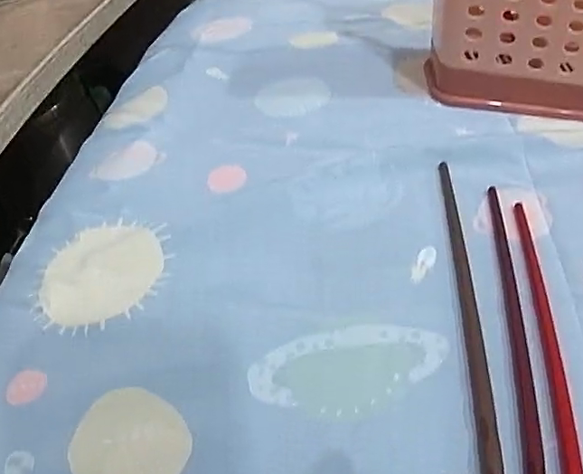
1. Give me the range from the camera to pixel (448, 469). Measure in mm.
167 mm.
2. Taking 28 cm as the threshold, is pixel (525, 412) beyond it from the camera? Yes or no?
No.
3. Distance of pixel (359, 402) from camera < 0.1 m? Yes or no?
No.
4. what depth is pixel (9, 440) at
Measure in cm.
19 cm.
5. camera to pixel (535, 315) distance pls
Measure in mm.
207 mm.
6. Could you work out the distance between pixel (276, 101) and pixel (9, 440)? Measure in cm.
24 cm.
